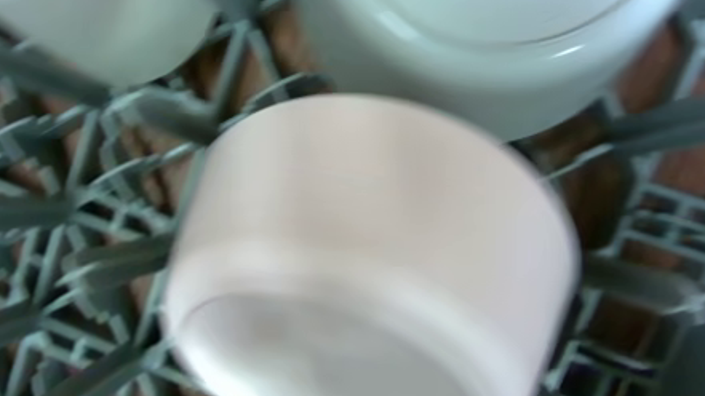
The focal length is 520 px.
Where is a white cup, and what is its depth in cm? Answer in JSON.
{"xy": [489, 39], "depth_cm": 13.0}
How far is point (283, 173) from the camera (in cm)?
13.0
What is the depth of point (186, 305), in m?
0.131
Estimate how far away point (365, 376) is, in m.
0.125
